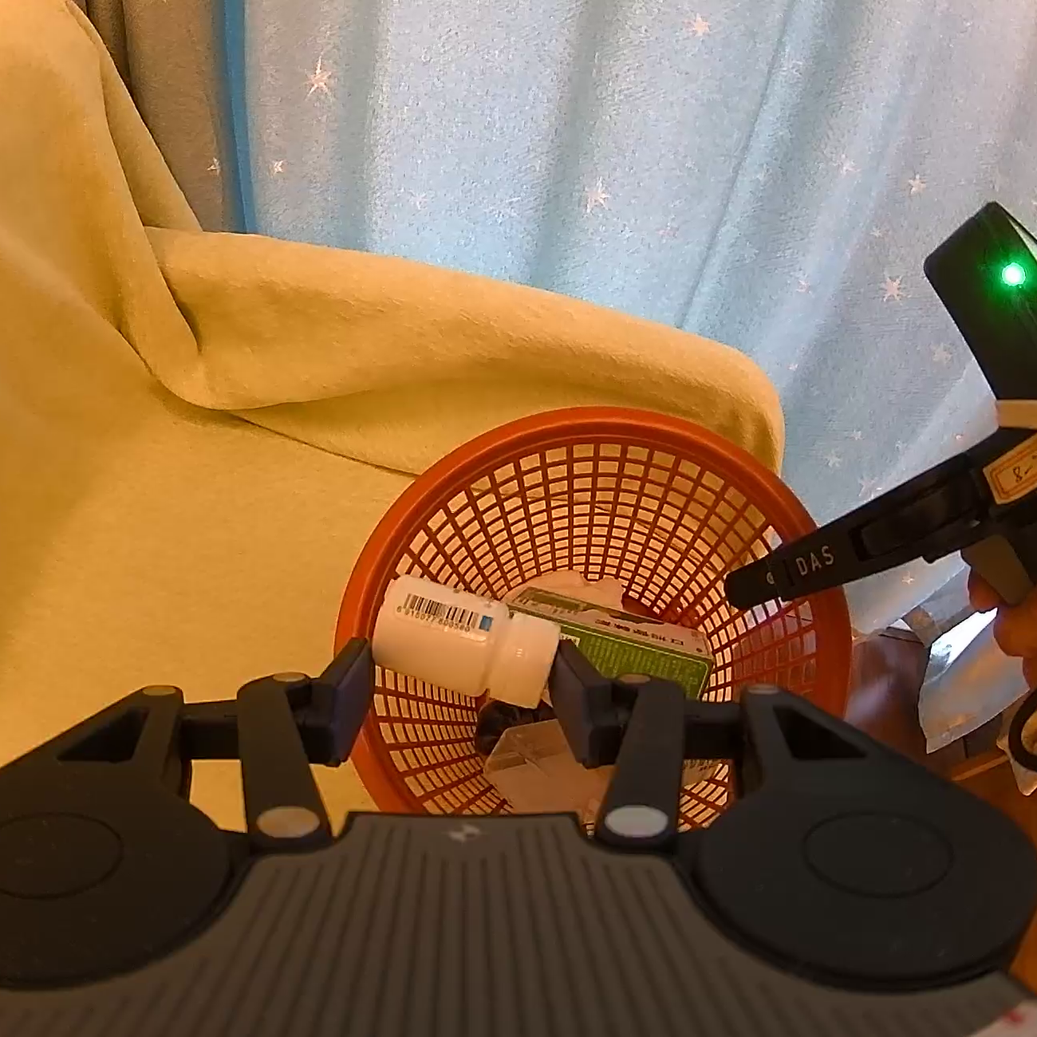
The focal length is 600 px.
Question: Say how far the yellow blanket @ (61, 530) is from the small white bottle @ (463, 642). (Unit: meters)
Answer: 0.453 meters

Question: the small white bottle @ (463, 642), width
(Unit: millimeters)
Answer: 23 millimeters

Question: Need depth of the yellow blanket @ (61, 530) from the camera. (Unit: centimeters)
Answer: 42.0 centimeters

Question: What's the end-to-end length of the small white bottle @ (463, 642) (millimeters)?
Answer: 42 millimeters

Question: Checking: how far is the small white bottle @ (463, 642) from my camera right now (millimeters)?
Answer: 135 millimeters

